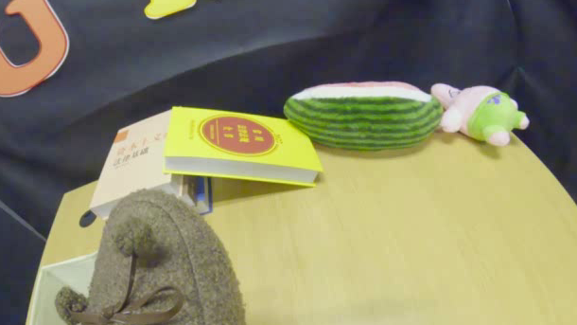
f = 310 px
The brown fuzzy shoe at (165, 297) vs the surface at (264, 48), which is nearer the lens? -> the brown fuzzy shoe at (165, 297)
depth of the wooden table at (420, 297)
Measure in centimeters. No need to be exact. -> about 34 cm
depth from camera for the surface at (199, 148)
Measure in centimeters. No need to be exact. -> about 46 cm
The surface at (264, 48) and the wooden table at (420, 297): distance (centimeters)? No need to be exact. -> about 64 cm
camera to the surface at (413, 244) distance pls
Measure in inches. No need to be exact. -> about 16 in
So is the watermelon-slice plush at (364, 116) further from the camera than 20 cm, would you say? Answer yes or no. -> yes
